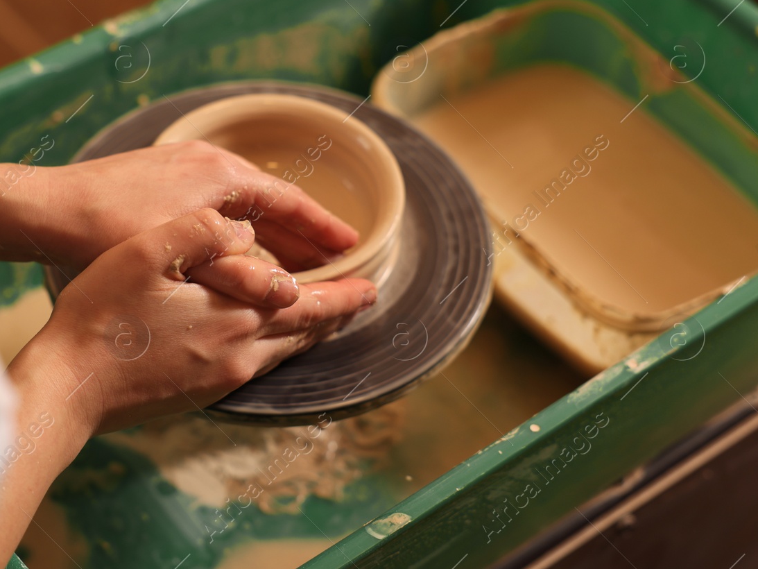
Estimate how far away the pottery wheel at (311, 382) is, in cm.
141.3
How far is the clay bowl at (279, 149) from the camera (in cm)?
145.7
